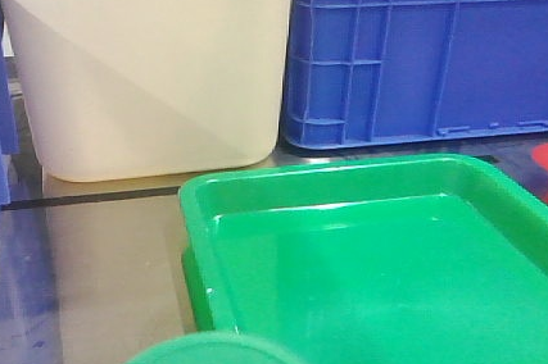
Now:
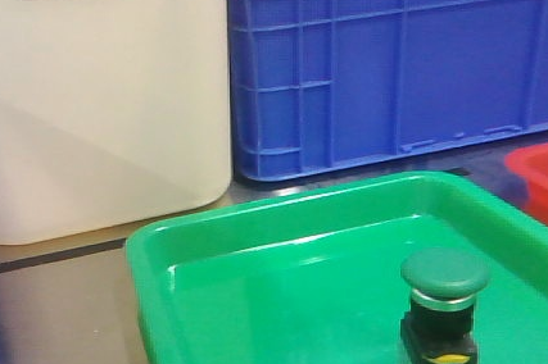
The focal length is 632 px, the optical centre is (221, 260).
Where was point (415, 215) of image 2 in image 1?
[442, 194]
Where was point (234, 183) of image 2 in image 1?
[278, 148]
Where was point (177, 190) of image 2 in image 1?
[227, 148]
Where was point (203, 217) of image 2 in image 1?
[249, 175]
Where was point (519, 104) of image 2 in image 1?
out of view
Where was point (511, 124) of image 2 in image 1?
[544, 120]
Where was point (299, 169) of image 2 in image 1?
[340, 141]
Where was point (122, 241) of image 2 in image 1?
[174, 189]
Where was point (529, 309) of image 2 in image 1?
[532, 286]
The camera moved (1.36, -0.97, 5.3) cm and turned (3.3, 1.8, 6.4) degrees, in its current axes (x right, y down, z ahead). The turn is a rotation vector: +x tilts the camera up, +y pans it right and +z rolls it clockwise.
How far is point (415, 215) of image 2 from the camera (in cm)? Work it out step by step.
Same point in image 1: (442, 194)
Lens distortion: small
With the camera's turn undone = (442, 194) rotated by (-3.3, -1.8, -6.4) degrees = (412, 208)
Parallax in y = 208 − 215 = -7 px, too small to triangulate
Depth by eye ≈ 48.6 cm
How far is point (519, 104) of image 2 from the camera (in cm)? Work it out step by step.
Same point in image 1: out of view, so can't triangulate
Depth by eye ≈ 59.4 cm
